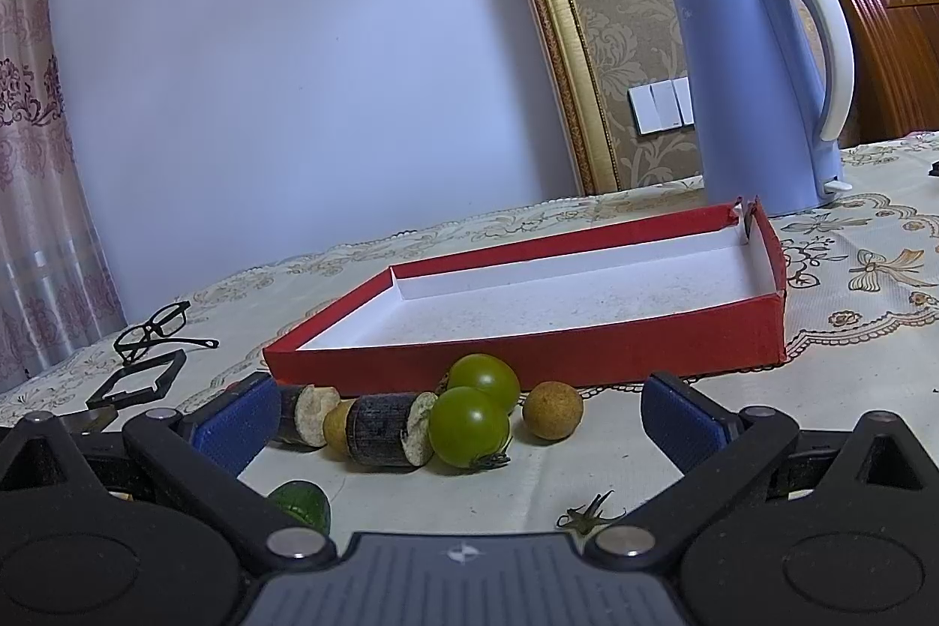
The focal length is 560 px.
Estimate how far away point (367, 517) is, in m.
0.207
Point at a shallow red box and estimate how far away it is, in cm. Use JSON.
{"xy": [682, 293], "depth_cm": 34.4}
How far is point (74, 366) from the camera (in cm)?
59.6
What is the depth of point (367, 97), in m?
1.139
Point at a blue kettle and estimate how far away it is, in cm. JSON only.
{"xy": [769, 121], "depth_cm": 43.5}
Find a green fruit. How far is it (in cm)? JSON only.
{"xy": [469, 429], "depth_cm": 21.8}
